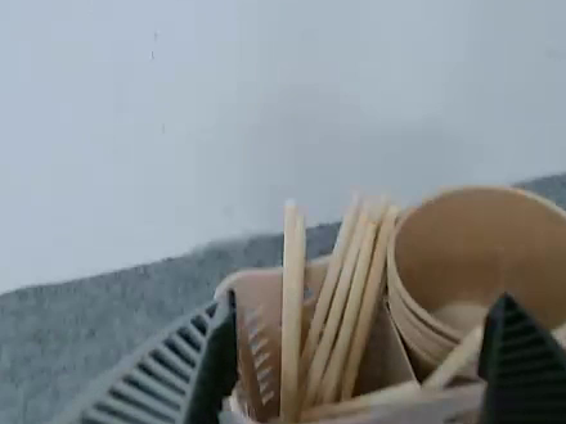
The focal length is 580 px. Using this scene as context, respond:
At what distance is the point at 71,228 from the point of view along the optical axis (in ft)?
1.38

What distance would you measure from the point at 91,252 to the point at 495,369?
0.38 meters

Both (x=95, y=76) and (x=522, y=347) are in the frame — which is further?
(x=95, y=76)

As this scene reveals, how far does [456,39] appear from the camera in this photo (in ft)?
1.16

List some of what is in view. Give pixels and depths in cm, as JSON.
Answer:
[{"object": "plain white wall", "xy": [273, 53], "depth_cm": 34.3}]

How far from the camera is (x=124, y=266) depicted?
0.45 metres

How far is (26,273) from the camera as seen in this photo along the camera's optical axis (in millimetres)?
436

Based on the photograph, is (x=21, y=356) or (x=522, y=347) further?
(x=21, y=356)

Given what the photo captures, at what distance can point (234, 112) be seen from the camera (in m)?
0.37

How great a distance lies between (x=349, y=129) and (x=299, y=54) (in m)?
0.07

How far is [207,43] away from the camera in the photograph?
13.00 inches

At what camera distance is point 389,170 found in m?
0.43

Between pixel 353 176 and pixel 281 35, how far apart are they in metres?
0.14

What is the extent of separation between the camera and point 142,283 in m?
0.41

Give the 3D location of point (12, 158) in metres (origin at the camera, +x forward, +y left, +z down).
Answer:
(0.374, 0.172, -0.034)

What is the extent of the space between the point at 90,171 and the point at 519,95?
11.74 inches

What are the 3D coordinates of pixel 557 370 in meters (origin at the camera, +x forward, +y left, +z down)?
(0.096, -0.046, 0.026)
